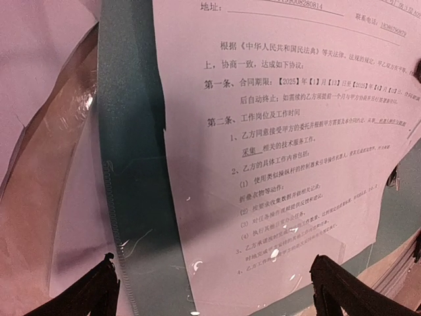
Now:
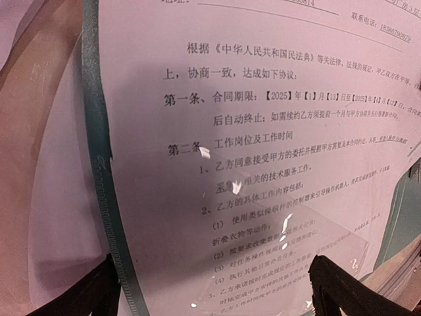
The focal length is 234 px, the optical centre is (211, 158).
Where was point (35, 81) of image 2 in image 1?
[73, 113]
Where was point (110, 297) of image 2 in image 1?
on the gripper
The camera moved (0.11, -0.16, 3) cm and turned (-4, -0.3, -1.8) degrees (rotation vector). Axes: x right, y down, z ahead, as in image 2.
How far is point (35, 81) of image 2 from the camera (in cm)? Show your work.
In image 1: (73, 113)
Lens distortion: too large to triangulate
Estimated depth: about 6.9 cm
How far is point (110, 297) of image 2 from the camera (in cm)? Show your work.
In image 1: it moves with the camera, so can't triangulate
Estimated depth: about 8.3 cm
